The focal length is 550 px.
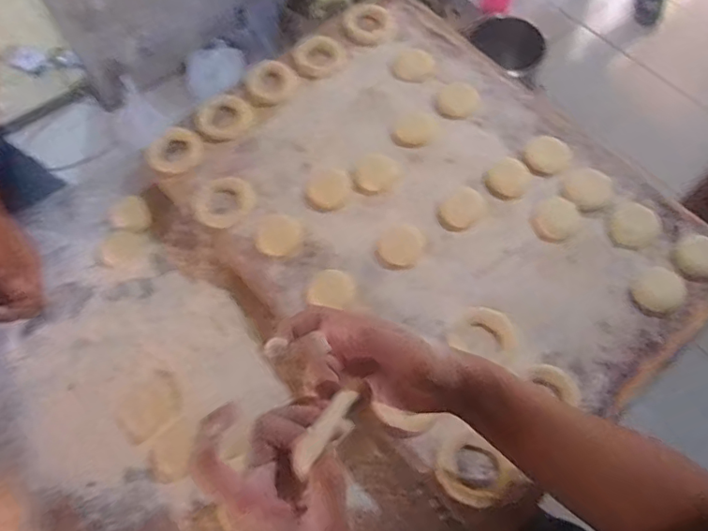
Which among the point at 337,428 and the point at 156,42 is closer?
the point at 337,428

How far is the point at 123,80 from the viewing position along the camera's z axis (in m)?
1.779

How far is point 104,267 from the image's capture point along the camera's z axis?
0.670 m

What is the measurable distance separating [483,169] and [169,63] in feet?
5.536

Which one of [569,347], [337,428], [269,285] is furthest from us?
[269,285]

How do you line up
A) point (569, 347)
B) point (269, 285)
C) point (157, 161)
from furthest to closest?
point (157, 161)
point (269, 285)
point (569, 347)

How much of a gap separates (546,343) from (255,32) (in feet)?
5.968

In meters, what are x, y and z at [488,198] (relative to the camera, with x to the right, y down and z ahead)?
(0.156, -0.078, 0.627)

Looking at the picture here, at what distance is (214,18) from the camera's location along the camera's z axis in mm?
1951

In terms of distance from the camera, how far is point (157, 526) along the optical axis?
1.800ft

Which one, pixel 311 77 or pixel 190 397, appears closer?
pixel 190 397

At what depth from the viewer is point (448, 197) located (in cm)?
62.8

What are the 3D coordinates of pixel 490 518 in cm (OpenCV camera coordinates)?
(13.3, 24.7, 53.8)

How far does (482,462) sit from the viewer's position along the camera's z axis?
51.0 centimetres

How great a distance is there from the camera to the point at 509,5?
224.3cm

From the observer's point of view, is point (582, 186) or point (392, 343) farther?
point (582, 186)

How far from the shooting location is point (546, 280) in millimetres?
587

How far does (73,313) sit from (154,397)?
154 mm

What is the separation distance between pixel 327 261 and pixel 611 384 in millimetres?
316

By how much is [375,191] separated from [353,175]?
1.36 inches

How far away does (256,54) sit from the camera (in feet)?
6.696

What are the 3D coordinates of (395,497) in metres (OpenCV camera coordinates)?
(0.042, 0.230, 0.549)

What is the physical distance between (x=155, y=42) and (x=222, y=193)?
1535 millimetres
